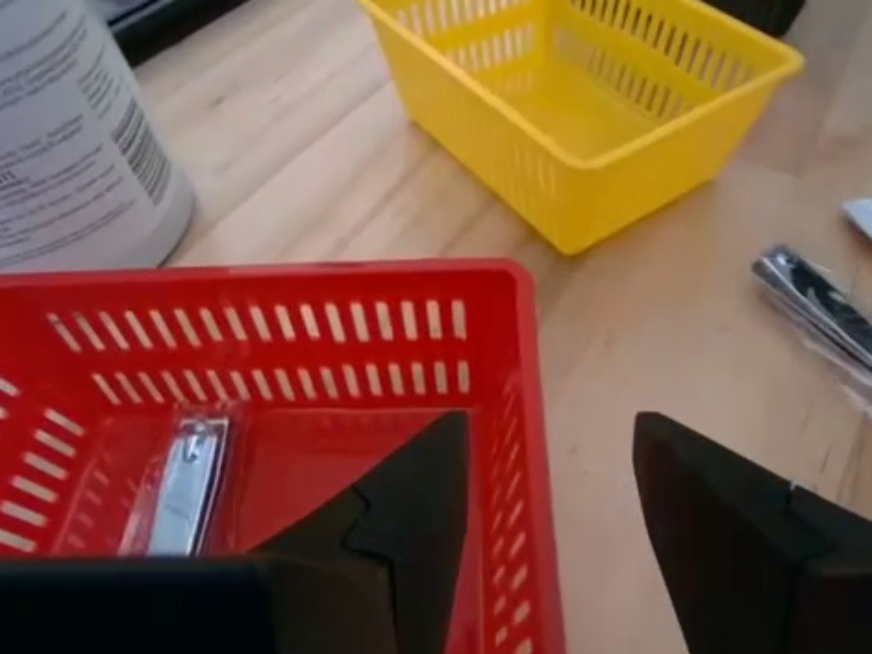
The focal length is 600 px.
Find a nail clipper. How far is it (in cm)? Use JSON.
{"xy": [182, 491], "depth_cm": 16.7}
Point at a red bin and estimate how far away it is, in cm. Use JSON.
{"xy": [274, 371], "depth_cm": 18.0}
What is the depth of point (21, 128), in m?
0.172
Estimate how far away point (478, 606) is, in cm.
15.9
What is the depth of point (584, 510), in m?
0.177
